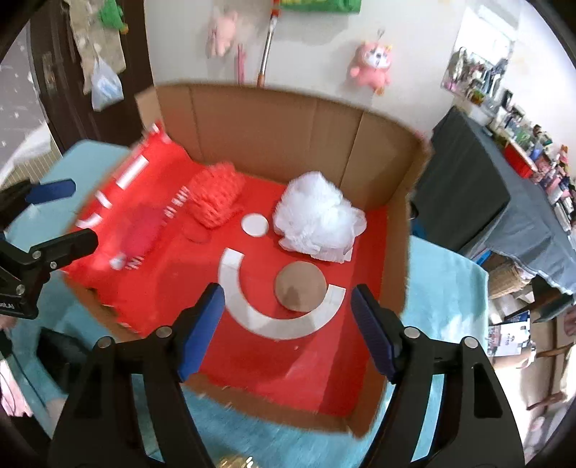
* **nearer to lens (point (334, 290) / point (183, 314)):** point (183, 314)
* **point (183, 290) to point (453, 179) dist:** 35.7 inches
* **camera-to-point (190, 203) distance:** 9.3 inches
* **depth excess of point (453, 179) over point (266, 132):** 16.1 inches
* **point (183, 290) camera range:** 8.4 inches
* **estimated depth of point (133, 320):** 7.0 inches
